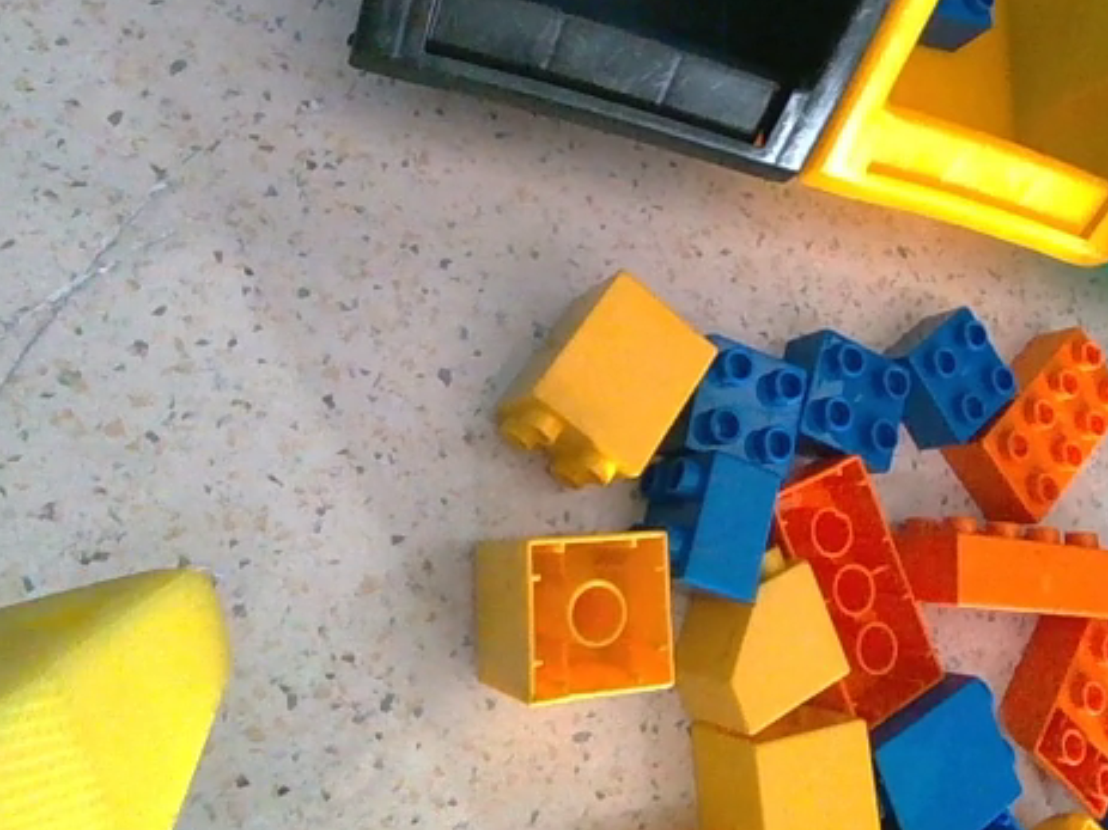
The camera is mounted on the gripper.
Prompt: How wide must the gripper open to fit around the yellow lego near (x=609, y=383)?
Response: Just about 3.4 cm.

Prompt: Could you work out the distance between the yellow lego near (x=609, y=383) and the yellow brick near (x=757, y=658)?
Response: It comes to 7.2 cm.

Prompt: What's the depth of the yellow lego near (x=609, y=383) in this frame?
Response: About 21.4 cm from the camera.

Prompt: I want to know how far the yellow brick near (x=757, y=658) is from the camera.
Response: I'd say 21.4 cm.

